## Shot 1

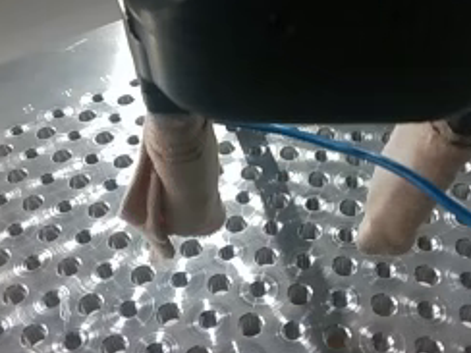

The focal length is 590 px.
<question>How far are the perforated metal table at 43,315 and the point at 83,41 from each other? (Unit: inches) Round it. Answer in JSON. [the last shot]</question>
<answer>{"value_in": 7}</answer>
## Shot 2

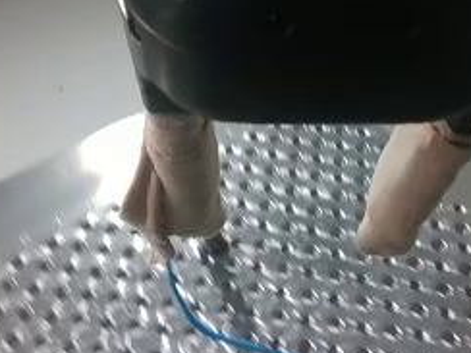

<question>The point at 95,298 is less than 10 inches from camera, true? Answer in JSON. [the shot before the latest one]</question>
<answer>{"value": true}</answer>
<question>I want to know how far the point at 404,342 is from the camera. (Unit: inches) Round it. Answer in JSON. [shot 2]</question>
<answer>{"value_in": 11}</answer>
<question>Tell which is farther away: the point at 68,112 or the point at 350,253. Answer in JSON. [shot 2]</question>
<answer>{"value": "point at 68,112"}</answer>
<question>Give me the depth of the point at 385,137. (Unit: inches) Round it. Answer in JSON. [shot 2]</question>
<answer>{"value_in": 15}</answer>
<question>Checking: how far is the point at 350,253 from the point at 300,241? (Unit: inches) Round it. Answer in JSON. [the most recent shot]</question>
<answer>{"value_in": 1}</answer>
